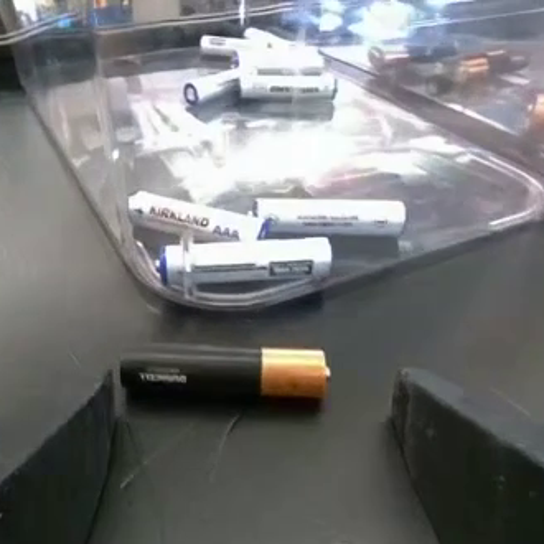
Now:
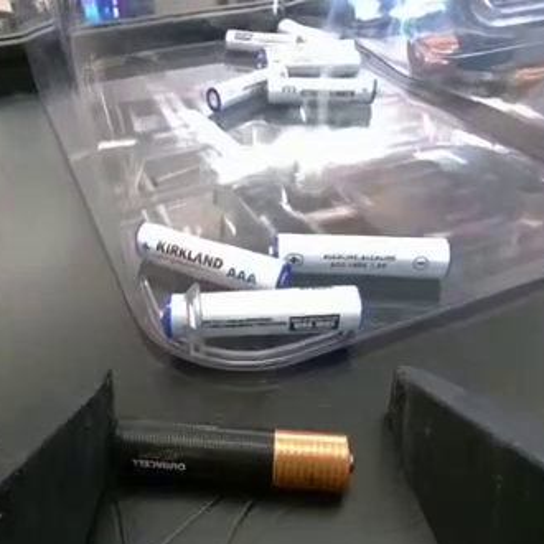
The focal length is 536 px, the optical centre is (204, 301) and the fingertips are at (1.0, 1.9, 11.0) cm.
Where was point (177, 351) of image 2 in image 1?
[172, 296]
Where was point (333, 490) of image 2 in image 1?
[313, 395]
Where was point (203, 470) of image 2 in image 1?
[201, 384]
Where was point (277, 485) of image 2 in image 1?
[265, 392]
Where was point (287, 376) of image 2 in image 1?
[269, 316]
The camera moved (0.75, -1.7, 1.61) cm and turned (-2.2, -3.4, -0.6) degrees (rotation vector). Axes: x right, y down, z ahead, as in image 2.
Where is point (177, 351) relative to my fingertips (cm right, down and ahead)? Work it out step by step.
In image 1: (172, 296)
Lens distortion: small
Corrected for the turn = (172, 296) rotated by (2.2, 3.4, 0.6) degrees = (204, 275)
Disparity in y = 275 - 351 = -76 px
Pixels from centre = 275 - 301 = -26 px
Depth = (focal length · move down - pixels from centre · move ahead) / disparity = (536 · (-1.7) - (-26) · 1.61) / (-76) = (-911.2 - (-41.86)) / (-76) = -869.34 / (-76) = 11.4 cm
Right of the camera = (x - centre x) · depth / focal length = (177 - 204) · 11.4 / 536 = -0.6 cm
Down from the camera = (y - centre y) · depth / focal length = (351 - 301) · 11.4 / 536 = 1.1 cm
From the fingertips = (right, down, depth) - fingertips = (-0.6, 1.1, 11.4) - (1.0, 1.9, 11.0) = (-1.6, -0.8, 0.4) cm
Between the fingers? maybe
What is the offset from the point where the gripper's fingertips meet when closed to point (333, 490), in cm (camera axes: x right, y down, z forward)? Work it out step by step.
In image 1: (313, 395)
Lens distortion: small
Corrected for the turn = (313, 395) rotated by (2.2, 3.4, 0.6) degrees = (345, 376)
Disparity in y = 376 - 490 = -114 px
Pixels from centre = 376 - 301 = 75 px
Depth = (focal length · move down - pixels from centre · move ahead) / disparity = (536 · (-1.7) - 75 · 1.61) / (-114) = (-911.2 - 120.75) / (-114) = -1031.95 / (-114) = 9.1 cm
Right of the camera = (x - centre x) · depth / focal length = (333 - 204) · 9.1 / 536 = 2.2 cm
Down from the camera = (y - centre y) · depth / focal length = (490 - 301) · 9.1 / 536 = 3.2 cm
From the fingertips = (right, down, depth) - fingertips = (2.2, 3.2, 9.1) - (1.0, 1.9, 11.0) = (1.2, 1.3, -1.9) cm
Between the fingers? yes
